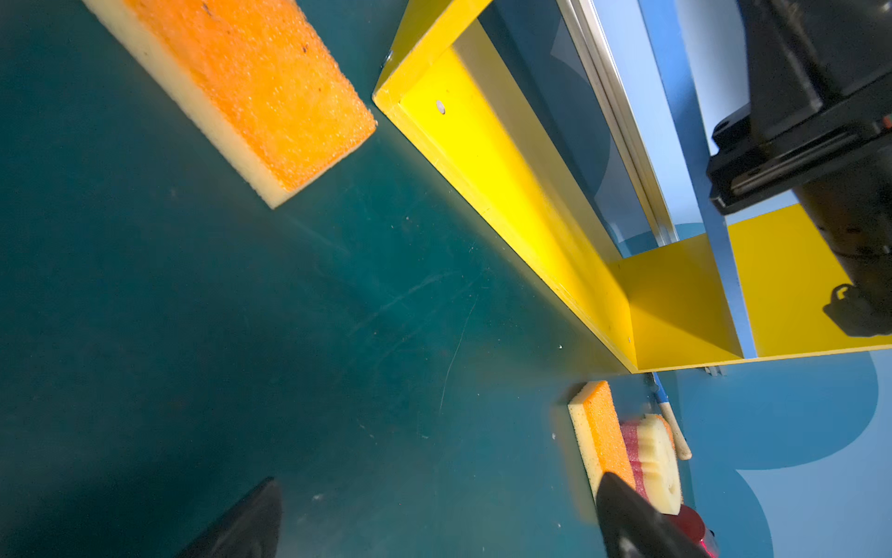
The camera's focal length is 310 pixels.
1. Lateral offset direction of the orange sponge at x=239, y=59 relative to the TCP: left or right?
left
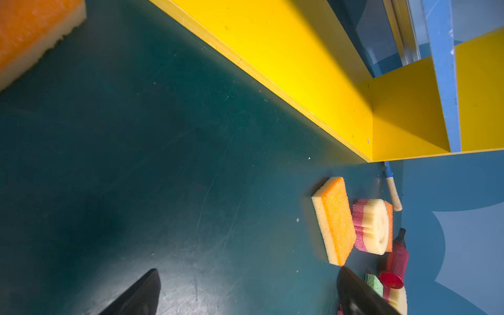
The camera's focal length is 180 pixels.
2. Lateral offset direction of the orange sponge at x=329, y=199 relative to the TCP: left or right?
right
